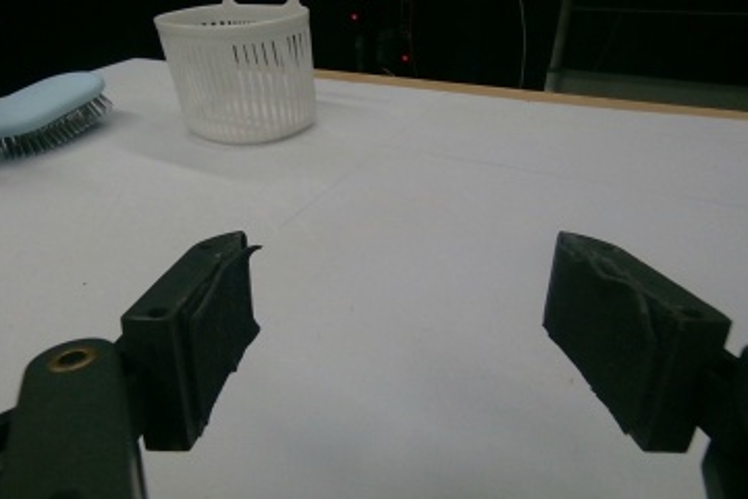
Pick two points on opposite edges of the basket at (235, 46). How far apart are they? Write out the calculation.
Real size ≈ 11.4 cm
Edges: (173, 76), (312, 66)
Size in pixels = √((312 − 173)² + (76 − 66)²) = 139 px
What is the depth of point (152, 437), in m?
0.071
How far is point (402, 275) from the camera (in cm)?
23.1
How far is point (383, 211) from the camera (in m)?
0.282
